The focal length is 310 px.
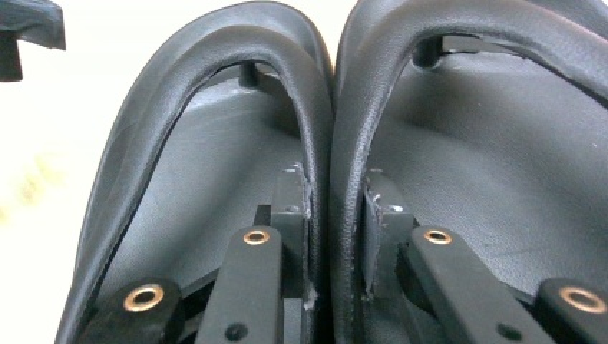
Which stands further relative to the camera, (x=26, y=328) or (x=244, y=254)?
(x=26, y=328)

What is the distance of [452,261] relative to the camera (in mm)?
64

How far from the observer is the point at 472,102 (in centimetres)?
16.6

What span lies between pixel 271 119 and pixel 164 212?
0.258ft

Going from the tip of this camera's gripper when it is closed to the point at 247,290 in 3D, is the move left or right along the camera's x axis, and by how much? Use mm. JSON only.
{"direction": "left", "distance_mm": 19}

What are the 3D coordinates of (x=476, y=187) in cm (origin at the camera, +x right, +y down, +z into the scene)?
(8.1, 0.7, 14.5)

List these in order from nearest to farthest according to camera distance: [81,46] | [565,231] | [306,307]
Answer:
[306,307] → [565,231] → [81,46]

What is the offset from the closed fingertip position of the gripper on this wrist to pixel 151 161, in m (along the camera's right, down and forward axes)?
(-0.075, -0.013, 0.023)

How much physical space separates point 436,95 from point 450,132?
0.076ft

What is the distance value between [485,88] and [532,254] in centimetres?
9.0

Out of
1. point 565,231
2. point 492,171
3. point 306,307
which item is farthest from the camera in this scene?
point 492,171

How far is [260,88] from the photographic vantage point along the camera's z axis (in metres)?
0.184

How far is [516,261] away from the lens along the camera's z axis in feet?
0.405

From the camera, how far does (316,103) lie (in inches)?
4.53

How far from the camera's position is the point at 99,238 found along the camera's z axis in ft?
0.437

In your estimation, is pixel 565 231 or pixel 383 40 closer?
pixel 383 40

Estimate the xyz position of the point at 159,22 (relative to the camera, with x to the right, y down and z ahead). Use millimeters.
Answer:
(-119, -126, 259)

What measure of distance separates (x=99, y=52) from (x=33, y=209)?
14.4 cm

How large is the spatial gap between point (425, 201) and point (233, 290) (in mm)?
111

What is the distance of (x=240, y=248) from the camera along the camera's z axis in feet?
0.225

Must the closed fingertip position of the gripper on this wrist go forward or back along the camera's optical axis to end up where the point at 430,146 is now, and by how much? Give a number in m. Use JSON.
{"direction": "forward", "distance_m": 0.049}

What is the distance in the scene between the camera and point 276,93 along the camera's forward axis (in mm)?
181

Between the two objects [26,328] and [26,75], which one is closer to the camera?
[26,328]

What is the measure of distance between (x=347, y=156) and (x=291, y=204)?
2.4cm

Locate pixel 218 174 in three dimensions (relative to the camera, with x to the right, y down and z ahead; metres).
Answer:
(-0.046, 0.001, 0.172)

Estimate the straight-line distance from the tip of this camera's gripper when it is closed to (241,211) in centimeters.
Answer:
6.4

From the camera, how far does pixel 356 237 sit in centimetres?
9.0
